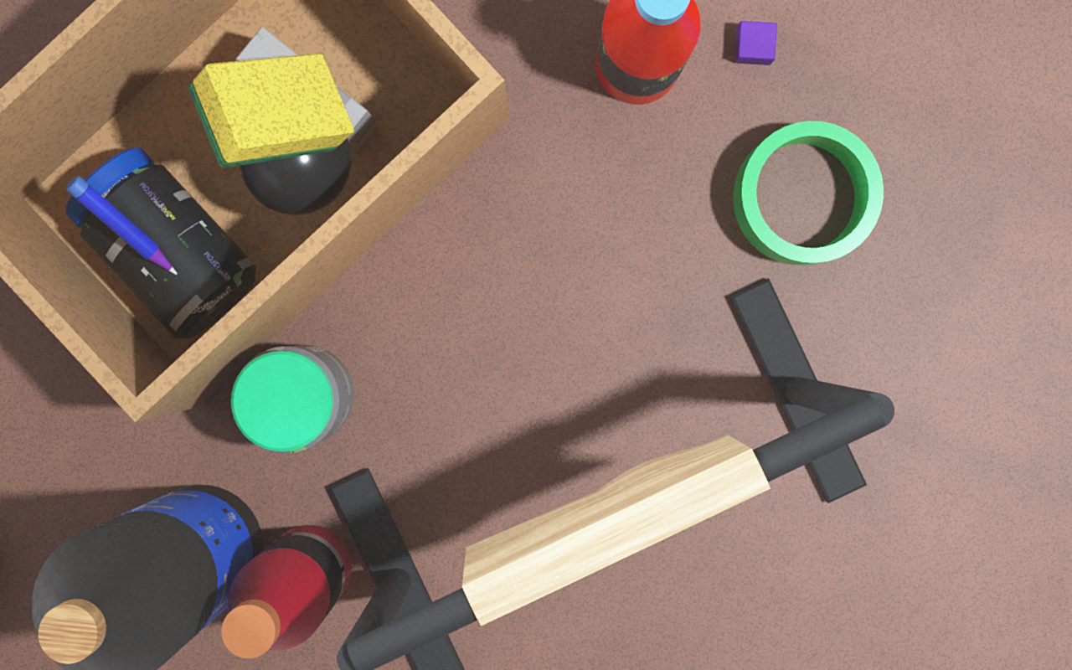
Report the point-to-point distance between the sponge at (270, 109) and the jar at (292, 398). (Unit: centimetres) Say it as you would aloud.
nineteen centimetres

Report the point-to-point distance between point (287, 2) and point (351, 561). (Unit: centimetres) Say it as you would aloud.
forty centimetres

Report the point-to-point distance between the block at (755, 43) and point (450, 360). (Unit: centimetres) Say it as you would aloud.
thirty-one centimetres

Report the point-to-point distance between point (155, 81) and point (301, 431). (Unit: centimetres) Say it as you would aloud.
twenty-nine centimetres

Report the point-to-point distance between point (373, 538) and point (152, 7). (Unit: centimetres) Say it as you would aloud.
thirty-nine centimetres

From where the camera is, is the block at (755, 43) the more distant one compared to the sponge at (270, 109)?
yes

